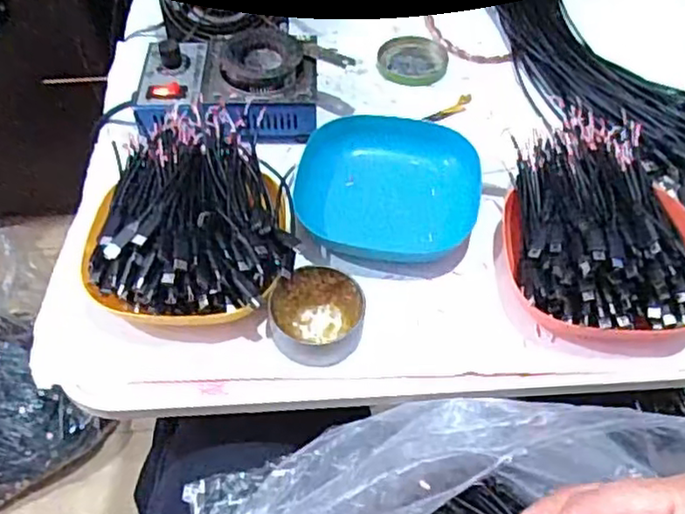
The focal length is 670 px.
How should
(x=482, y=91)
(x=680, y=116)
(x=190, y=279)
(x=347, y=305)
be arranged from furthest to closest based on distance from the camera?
(x=482, y=91)
(x=680, y=116)
(x=347, y=305)
(x=190, y=279)

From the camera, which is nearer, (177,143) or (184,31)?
(177,143)

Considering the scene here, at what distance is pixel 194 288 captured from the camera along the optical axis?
16.13 inches

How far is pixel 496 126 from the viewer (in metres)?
0.581

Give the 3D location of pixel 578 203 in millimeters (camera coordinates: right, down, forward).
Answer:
(158, -36, 444)

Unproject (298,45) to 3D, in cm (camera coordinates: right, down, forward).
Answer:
(-3.7, -17.7, 55.8)

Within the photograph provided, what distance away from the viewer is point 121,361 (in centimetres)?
44.0

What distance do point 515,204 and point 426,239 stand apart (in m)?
0.069

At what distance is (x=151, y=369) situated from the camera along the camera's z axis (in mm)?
437

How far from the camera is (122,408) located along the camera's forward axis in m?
0.418

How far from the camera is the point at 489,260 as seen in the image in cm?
49.4

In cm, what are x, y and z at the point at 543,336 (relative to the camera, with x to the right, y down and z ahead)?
(13.7, 5.4, 45.5)

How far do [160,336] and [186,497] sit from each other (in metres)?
0.107

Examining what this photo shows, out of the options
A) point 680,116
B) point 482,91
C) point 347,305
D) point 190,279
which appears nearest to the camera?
point 190,279

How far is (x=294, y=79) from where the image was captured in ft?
1.834

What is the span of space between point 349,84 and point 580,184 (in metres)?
0.255

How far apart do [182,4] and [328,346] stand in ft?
1.226

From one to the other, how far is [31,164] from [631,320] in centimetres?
94.6

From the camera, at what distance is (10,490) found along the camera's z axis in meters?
0.869

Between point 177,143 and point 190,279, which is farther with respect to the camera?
point 177,143

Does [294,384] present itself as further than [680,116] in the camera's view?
No

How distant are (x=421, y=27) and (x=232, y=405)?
42.9 cm

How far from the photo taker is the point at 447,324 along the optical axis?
18.13 inches
